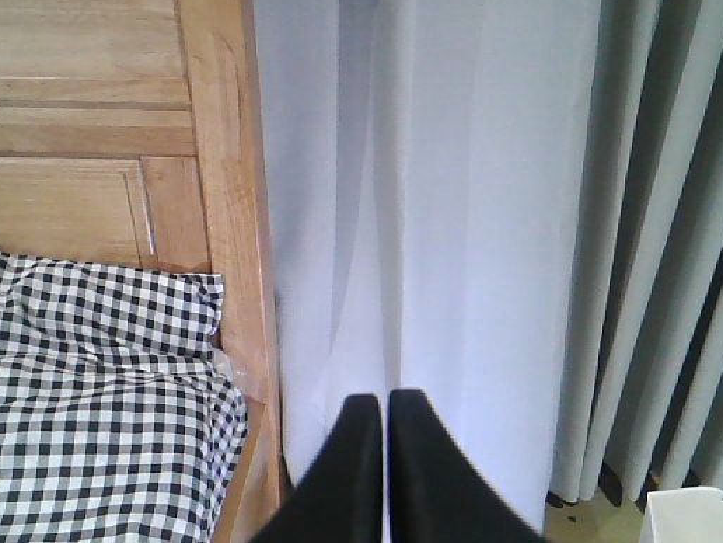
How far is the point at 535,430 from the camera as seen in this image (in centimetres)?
99.8

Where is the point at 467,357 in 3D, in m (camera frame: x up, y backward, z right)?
(-0.120, -0.967, 0.148)

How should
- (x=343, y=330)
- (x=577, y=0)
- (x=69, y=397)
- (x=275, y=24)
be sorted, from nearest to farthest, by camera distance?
(x=69, y=397) < (x=577, y=0) < (x=275, y=24) < (x=343, y=330)

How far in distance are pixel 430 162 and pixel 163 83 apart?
315 millimetres

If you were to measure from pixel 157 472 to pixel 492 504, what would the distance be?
62.3 centimetres

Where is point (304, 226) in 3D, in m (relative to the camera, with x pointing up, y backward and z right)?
(0.059, -0.923, -0.075)

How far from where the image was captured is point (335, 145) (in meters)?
0.893

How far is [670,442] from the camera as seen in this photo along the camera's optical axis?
120.2 centimetres

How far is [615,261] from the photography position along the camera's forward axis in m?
1.033

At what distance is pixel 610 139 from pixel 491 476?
1.673 feet

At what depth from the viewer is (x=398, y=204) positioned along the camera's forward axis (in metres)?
0.837

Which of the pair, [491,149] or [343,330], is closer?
[491,149]

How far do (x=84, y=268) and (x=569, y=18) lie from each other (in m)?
0.625

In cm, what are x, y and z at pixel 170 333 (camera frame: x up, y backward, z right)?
(-7.2, -81.6, -22.2)

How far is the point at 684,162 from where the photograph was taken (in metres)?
0.945

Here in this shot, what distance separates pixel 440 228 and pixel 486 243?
7.0 cm

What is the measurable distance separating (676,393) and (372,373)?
21.67 inches

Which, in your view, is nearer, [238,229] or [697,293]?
[238,229]

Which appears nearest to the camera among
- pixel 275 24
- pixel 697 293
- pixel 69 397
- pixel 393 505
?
pixel 393 505

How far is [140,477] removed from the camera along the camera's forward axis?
64.4 centimetres

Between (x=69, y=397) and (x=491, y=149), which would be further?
(x=491, y=149)

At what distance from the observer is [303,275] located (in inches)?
37.07

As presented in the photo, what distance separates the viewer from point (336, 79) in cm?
86.1
